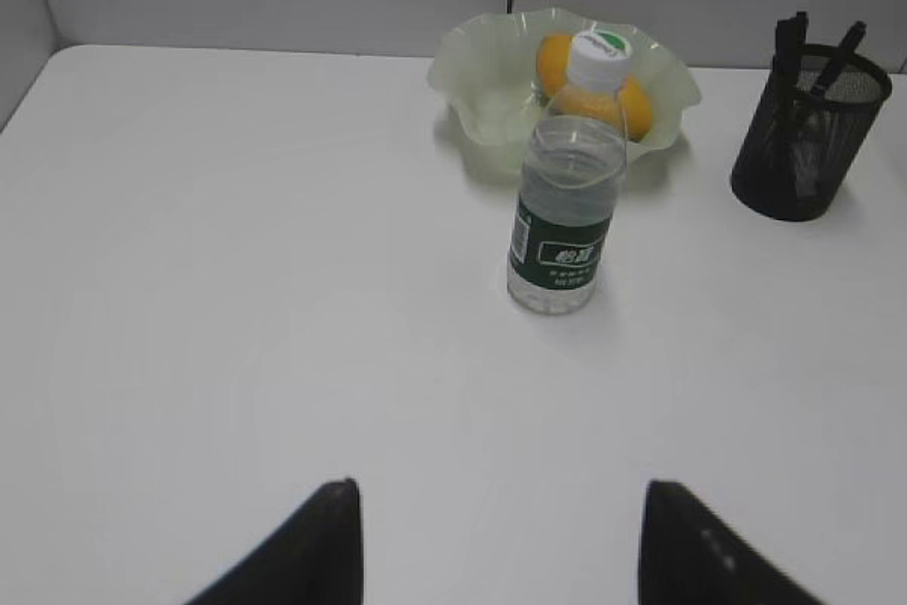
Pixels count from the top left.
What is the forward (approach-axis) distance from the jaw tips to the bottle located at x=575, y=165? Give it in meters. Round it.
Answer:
About 0.31 m.
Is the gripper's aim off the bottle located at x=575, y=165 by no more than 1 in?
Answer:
No.
